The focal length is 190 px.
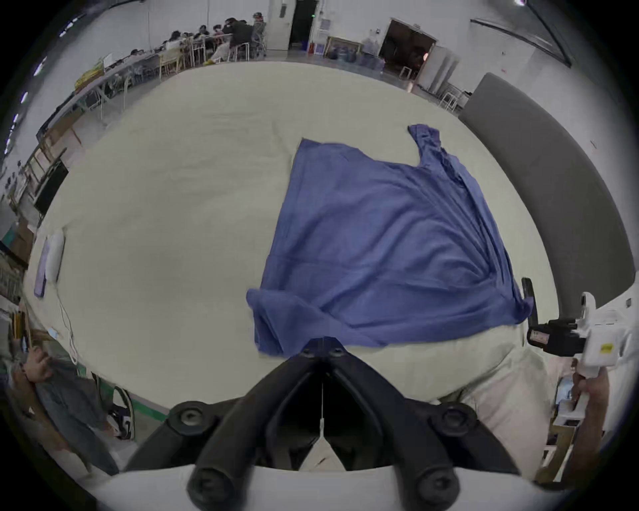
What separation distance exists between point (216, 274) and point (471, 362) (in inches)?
15.09

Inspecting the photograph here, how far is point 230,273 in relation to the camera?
0.20 meters

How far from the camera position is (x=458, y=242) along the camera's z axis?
0.28 meters

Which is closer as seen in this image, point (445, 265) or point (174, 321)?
point (174, 321)

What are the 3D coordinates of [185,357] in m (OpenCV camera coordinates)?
(-0.144, 0.109, 0.152)

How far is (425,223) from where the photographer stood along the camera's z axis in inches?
11.06

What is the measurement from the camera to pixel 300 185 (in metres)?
0.27

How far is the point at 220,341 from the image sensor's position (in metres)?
0.17

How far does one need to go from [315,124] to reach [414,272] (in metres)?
0.37

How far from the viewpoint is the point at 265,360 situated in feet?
0.56

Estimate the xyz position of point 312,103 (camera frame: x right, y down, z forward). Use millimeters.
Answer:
(-21, -425, 418)

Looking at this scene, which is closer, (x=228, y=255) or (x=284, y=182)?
(x=228, y=255)

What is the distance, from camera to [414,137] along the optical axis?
17.00 inches

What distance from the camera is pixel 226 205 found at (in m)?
0.23

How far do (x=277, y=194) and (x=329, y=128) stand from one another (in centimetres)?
23.8

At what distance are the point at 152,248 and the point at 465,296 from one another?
1.520 ft

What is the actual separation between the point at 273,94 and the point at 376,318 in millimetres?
626

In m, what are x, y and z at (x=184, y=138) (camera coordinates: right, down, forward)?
(-0.290, -0.253, 0.286)

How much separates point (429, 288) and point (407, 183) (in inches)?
7.64

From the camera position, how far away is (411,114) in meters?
0.56

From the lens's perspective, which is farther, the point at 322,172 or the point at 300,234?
the point at 322,172
